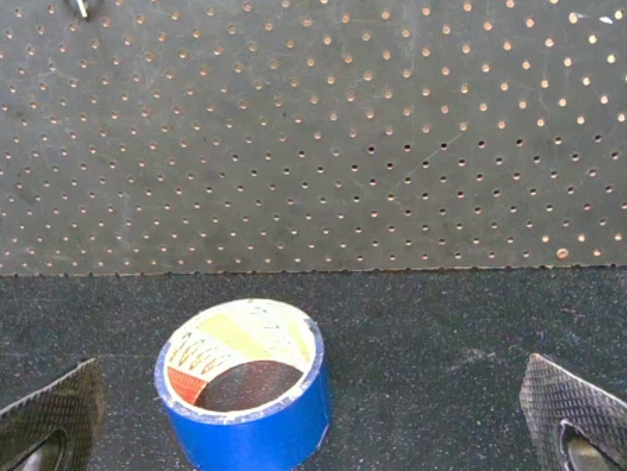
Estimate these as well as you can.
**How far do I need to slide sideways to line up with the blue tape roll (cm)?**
left by 2.4 centimeters

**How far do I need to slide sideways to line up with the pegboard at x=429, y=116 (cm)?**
right by 7.5 centimeters

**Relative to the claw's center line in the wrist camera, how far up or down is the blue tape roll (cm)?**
down by 11.9 centimeters

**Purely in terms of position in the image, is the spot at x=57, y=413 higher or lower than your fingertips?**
lower

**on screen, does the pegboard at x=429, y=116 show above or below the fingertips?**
above

